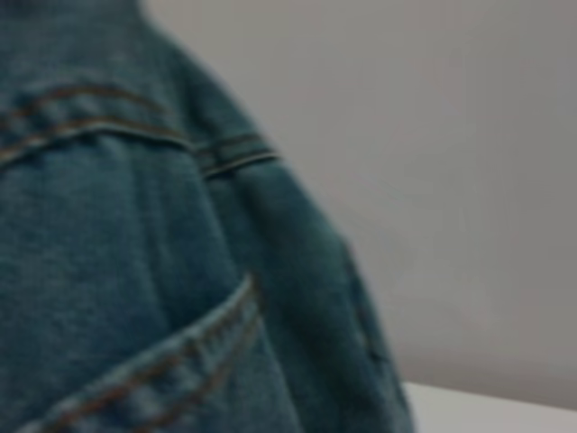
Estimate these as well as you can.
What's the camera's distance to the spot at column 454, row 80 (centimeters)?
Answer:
It's about 32.6cm away.
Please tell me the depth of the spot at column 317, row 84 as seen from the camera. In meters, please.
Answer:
About 0.370m from the camera.
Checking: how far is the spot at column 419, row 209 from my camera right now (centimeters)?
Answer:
About 36.4cm from the camera.
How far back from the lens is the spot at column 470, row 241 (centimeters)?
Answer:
It's 35.5cm away.
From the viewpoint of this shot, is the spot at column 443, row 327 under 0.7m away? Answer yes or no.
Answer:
yes
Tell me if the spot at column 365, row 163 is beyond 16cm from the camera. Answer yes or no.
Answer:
yes
